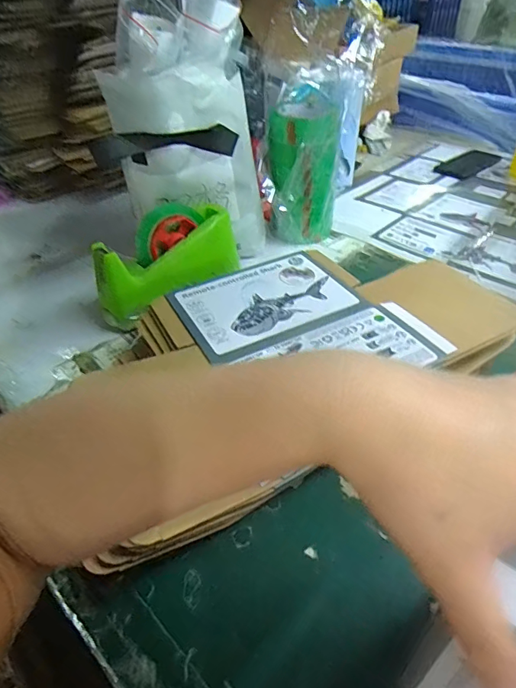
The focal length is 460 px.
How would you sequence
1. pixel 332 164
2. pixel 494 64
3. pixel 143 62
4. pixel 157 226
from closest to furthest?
pixel 143 62 < pixel 157 226 < pixel 332 164 < pixel 494 64

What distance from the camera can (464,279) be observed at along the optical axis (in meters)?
0.506

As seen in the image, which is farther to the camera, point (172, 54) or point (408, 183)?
point (408, 183)

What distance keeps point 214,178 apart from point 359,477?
54.9 cm

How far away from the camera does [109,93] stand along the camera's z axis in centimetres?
53.1

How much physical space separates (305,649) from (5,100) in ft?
3.162

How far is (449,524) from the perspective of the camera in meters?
0.144

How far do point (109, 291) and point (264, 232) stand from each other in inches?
11.43

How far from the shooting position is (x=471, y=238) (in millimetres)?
767

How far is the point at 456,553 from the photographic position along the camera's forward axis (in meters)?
0.145

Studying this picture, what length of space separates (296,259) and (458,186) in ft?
1.746

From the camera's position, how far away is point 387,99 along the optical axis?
114.2cm

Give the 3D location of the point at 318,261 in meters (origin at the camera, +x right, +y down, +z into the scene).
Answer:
(0.078, -0.107, 0.595)

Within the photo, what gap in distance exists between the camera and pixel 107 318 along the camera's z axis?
60.6cm

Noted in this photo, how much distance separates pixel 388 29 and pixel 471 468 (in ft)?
4.121

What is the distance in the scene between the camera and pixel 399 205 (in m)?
0.871

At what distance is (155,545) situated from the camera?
0.324 metres

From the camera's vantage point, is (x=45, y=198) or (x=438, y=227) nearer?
(x=438, y=227)

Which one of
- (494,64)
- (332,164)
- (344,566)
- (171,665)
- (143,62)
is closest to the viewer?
(171,665)

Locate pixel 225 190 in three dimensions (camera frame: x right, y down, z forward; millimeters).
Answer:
(-46, -216, 648)

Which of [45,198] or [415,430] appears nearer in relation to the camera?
[415,430]

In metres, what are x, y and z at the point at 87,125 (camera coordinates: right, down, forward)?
(-0.323, -0.414, 0.872)

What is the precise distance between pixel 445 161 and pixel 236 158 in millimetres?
638
